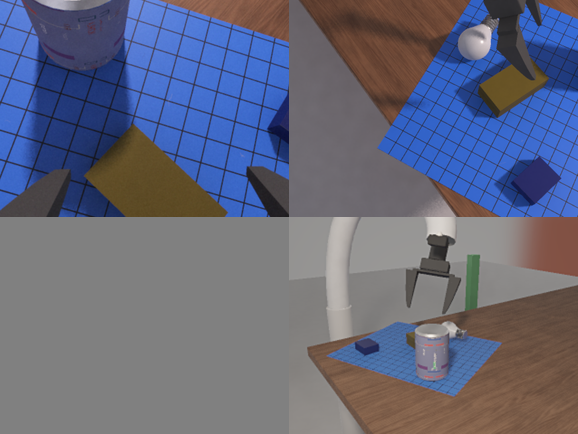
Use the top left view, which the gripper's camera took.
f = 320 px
The block at 156,194 and the spot at pixel 200,14 differ in depth, and the closer of them is the block at 156,194.
The spot at pixel 125,9 and the spot at pixel 122,61 differ in depth, and the closer of them is the spot at pixel 125,9.
The distance from the camera to the spot at pixel 231,115 is 286 mm.
The spot at pixel 97,122 is at a depth of 269 mm.
The estimated depth of the spot at pixel 91,90 from the camera is 274 mm.
The spot at pixel 22,8 lies at roughly 281 mm from the camera.
